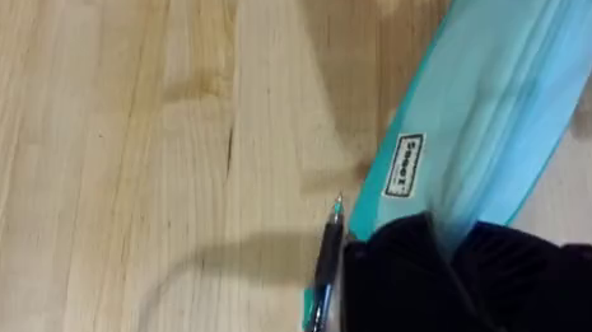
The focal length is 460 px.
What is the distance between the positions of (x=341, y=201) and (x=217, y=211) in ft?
0.246

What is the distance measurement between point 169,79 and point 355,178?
13.7cm

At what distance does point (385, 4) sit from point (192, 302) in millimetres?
221

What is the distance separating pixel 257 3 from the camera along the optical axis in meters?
0.316

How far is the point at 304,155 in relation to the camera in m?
0.283

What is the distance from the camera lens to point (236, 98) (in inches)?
11.79

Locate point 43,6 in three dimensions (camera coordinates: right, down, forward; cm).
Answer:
(-17.1, -10.8, 33.6)

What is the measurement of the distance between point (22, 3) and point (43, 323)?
21.6 centimetres

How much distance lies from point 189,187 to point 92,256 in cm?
6.9

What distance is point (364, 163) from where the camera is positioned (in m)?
0.278

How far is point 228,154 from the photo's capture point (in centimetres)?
29.0

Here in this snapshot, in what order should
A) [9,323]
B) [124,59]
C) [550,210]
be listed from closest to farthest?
1. [550,210]
2. [9,323]
3. [124,59]

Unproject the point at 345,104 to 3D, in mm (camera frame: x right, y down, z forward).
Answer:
(31, -38, 289)

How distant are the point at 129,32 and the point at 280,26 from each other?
0.102 metres

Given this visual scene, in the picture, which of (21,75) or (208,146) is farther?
(21,75)

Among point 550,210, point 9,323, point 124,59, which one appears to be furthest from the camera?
point 124,59

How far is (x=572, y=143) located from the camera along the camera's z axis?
0.264 metres

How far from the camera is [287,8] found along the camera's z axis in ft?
1.025

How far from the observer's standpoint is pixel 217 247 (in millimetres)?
276

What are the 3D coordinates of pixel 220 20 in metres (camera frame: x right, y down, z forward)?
(-0.049, -0.095, 0.316)

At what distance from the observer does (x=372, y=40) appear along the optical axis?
298 mm

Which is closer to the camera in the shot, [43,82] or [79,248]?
[79,248]

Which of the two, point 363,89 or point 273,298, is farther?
point 363,89
